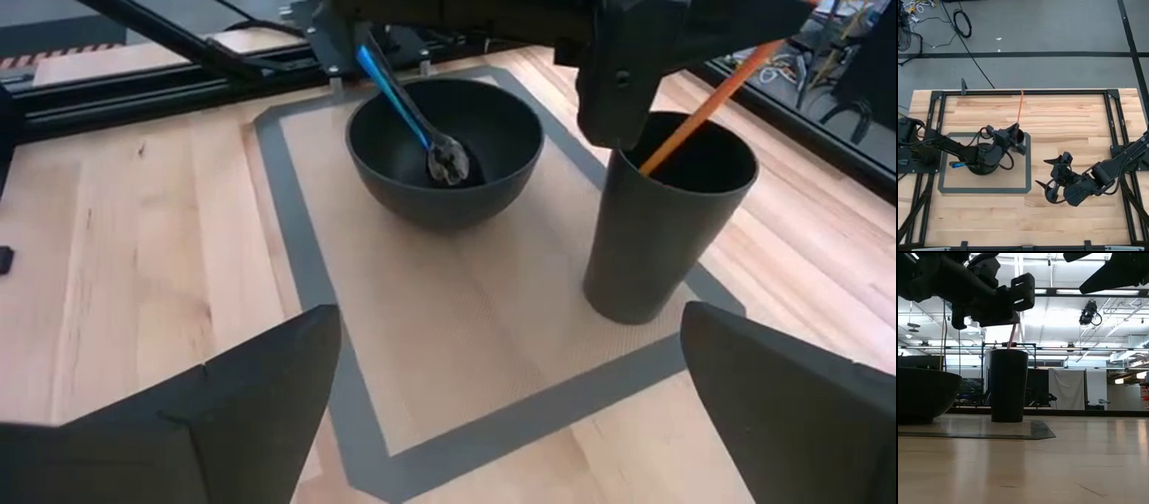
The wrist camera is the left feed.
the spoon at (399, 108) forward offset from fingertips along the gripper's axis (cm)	31.1
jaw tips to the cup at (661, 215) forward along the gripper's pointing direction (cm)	14.7
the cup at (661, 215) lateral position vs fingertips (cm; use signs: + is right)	+9.0
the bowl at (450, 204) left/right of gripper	left
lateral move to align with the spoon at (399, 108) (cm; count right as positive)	-6.9
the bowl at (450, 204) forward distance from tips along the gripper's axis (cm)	21.7
